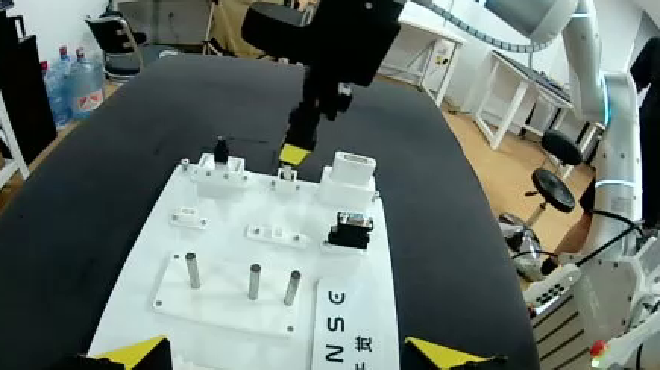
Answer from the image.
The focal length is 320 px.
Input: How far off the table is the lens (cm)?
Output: Approximately 24.2 cm
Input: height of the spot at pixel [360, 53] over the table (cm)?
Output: Approximately 18.8 cm
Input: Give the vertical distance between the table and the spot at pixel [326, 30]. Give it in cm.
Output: Approximately 20.1 cm
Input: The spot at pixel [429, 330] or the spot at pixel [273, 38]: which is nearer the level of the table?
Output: The spot at pixel [429, 330]
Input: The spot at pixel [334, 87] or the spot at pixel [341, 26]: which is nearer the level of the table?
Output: The spot at pixel [334, 87]
